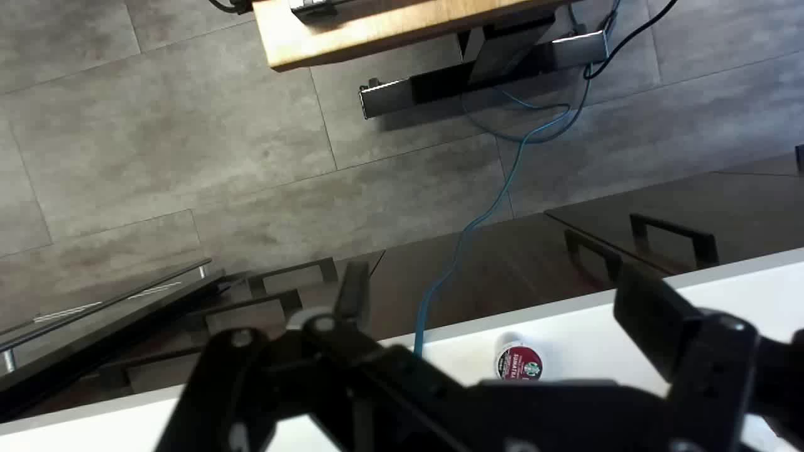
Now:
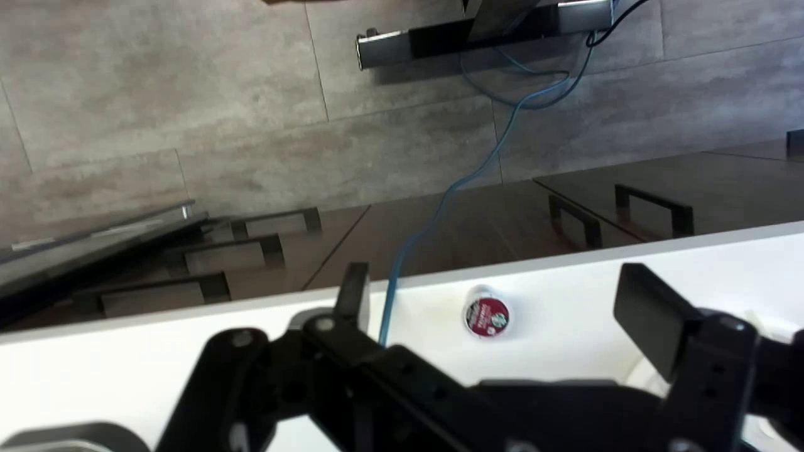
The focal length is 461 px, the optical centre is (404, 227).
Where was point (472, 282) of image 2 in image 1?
[499, 329]
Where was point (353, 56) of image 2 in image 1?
[357, 106]
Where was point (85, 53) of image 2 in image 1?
[100, 125]
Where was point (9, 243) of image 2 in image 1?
[32, 317]
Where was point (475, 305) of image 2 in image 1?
[506, 355]
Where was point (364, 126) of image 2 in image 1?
[373, 172]
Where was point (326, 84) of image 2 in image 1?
[332, 135]
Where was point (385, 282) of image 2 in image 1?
[412, 335]
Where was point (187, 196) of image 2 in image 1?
[203, 255]
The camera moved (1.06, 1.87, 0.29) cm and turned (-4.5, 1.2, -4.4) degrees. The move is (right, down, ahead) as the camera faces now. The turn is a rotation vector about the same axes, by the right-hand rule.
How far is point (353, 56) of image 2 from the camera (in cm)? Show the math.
Same point in image 1: (357, 106)
Lens distortion: small
With the camera's turn undone = (357, 106) rotated by (4.5, -1.2, 4.4) degrees = (357, 62)
Disparity in y = 62 - 56 = 6 px, too small to triangulate
Depth by eye ~ 128.8 cm
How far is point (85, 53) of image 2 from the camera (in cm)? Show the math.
Same point in image 1: (100, 125)
Lens distortion: small
With the camera's turn undone = (100, 125) rotated by (4.5, -1.2, 4.4) degrees = (89, 60)
Disparity in y = 60 - 53 = 7 px, too small to triangulate
Depth by eye ~ 133.5 cm
